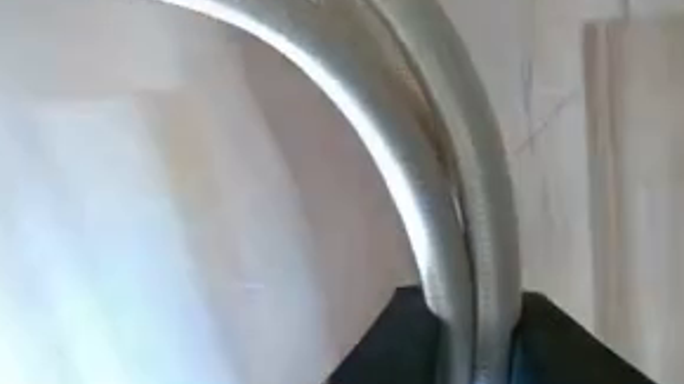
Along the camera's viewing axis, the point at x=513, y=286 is 9.6 centimetres out.
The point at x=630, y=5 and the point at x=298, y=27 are 9.2 centimetres apart.
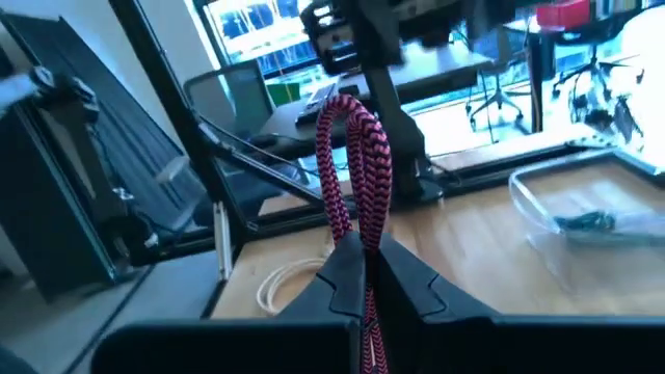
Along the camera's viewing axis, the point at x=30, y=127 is 209.1 centimetres out.
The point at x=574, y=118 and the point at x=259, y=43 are 288.2 centimetres apart.
